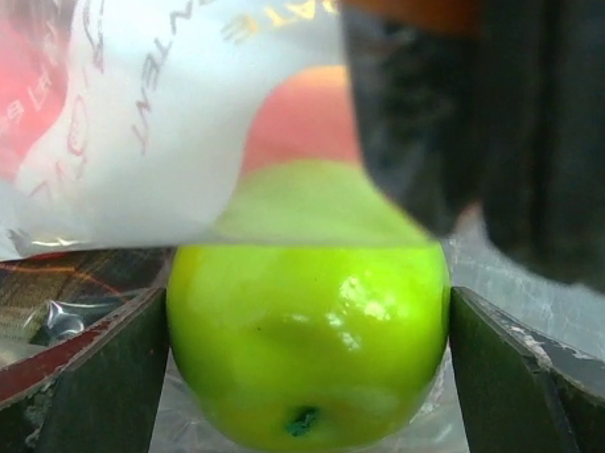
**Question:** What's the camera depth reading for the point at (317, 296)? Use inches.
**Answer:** About 4.5 inches

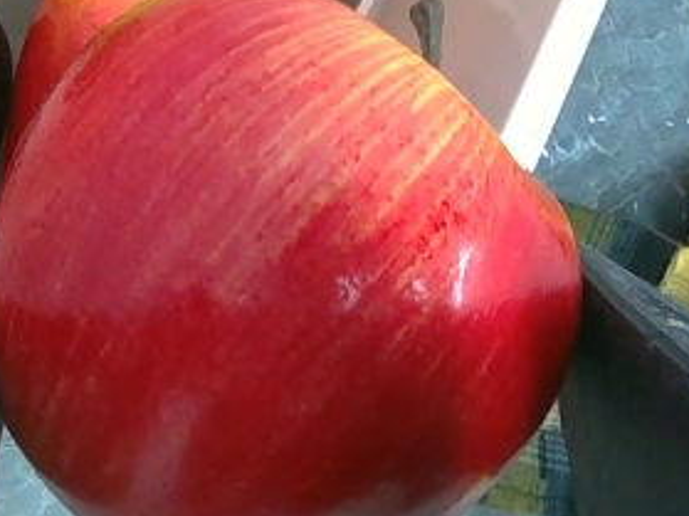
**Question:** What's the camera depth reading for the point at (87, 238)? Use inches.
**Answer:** About 4.1 inches

